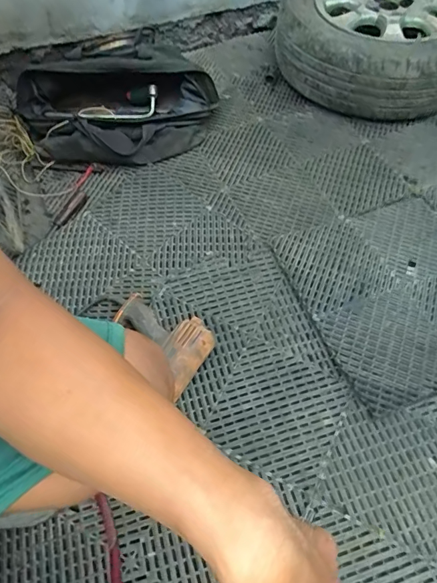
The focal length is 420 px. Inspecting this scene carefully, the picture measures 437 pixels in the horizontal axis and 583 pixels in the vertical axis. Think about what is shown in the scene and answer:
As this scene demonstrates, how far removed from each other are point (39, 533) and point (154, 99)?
38.74 inches

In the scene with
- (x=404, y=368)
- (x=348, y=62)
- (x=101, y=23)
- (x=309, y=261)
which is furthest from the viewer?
(x=101, y=23)

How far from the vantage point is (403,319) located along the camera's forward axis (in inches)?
30.95

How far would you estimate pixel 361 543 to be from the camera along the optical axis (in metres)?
0.616

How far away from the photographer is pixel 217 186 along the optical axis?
39.54 inches

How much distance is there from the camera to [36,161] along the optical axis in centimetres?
104.9

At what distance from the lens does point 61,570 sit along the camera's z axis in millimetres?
596

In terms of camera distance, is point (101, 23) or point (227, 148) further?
point (101, 23)

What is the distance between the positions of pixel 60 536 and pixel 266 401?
1.227ft

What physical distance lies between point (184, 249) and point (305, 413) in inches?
15.88

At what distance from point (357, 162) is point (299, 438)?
0.694 meters

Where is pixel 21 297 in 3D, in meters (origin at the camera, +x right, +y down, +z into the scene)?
(-0.135, 0.004, 0.286)

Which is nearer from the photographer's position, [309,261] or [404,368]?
[404,368]

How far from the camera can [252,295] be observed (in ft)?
2.699

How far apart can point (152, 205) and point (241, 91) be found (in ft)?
1.651

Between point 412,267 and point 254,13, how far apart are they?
43.14 inches

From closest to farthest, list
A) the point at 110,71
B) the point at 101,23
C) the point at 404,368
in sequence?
the point at 404,368, the point at 110,71, the point at 101,23

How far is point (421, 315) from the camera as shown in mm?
788

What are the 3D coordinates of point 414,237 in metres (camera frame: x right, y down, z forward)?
(0.419, -0.116, 0.896)

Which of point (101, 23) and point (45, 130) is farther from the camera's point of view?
point (101, 23)

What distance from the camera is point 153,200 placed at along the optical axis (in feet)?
3.108

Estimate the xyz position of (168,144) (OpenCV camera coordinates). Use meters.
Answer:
(-0.125, -0.366, 1.042)

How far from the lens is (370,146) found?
3.350 ft
